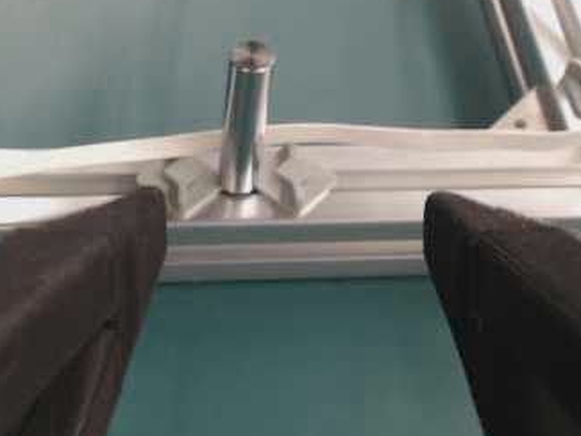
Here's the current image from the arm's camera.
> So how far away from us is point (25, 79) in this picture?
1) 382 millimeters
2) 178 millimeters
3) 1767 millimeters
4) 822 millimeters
1
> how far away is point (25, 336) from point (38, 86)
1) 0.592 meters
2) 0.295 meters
2
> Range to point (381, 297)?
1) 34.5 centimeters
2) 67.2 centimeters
1
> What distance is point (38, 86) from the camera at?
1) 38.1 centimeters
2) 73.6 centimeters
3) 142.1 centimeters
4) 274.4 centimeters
1
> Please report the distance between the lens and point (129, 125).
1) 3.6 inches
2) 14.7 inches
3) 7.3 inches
2
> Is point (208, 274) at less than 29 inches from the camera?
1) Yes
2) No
1
